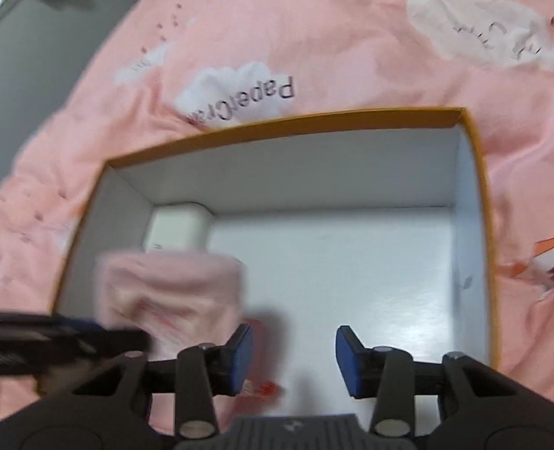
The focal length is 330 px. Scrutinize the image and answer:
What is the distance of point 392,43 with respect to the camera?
275mm

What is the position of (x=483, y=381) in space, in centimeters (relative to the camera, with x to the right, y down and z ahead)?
(5.2, 3.9, 6.5)

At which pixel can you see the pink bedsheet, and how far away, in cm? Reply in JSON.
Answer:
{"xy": [368, 44], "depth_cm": 28.3}

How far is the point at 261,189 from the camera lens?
11.48 inches

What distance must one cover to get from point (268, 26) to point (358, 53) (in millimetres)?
124

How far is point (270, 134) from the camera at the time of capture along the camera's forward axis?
0.232 m

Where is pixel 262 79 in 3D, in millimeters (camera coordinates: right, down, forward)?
(-17, -158, 336)

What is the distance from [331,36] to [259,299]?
0.270 m

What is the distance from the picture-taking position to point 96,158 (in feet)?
1.551

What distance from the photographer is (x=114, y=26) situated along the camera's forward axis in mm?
1334

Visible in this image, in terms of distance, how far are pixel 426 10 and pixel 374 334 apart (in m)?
0.355

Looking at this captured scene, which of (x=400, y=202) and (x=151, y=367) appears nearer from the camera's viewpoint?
(x=151, y=367)

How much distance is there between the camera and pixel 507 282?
19.4 cm

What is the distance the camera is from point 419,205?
0.257 meters

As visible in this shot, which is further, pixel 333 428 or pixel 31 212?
pixel 31 212

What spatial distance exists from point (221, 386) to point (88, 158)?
517mm

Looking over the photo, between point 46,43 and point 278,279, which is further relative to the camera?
point 46,43

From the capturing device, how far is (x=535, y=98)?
0.201 m

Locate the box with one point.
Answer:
(477, 222)
